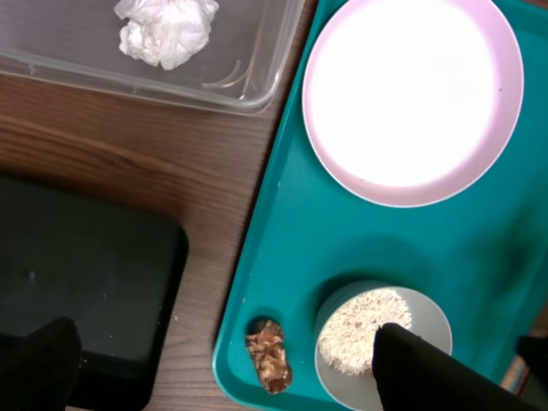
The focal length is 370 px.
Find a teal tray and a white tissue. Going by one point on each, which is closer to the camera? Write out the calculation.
Teal tray: at (474, 249), depth ≈ 35.4 cm
White tissue: at (164, 33), depth ≈ 27.3 cm
Depths: 27.3 < 35.4
Answer: white tissue
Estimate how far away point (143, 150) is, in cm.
32.5
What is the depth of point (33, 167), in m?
0.32
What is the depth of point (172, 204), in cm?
33.6
